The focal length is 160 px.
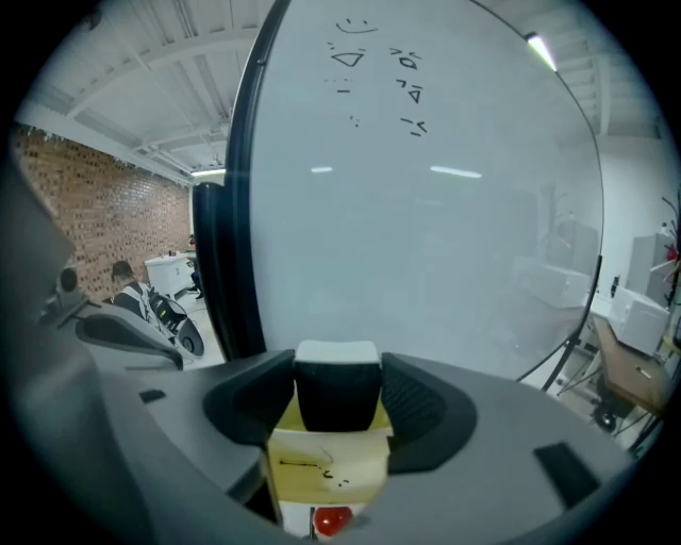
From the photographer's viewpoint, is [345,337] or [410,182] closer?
[410,182]

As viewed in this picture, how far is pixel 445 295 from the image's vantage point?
0.124 metres

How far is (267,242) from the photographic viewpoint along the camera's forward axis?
4.10 inches

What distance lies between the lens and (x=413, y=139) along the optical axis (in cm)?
9.2

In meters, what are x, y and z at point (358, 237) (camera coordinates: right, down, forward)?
(0.012, -0.023, 0.108)

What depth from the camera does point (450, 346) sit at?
0.140 metres

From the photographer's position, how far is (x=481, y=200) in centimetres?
10.6

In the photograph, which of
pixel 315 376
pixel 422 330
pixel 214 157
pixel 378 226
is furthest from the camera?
pixel 214 157

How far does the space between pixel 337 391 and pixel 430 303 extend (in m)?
0.099

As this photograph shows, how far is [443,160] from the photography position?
97mm

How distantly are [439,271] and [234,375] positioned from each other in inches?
5.75

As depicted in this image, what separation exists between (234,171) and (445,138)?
0.161 m

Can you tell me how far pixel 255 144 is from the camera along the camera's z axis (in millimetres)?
87

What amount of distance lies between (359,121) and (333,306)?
135 millimetres

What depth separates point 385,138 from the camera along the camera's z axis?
0.092 metres

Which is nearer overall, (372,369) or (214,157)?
(372,369)

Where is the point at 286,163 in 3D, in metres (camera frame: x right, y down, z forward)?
(-0.036, -0.072, 0.092)
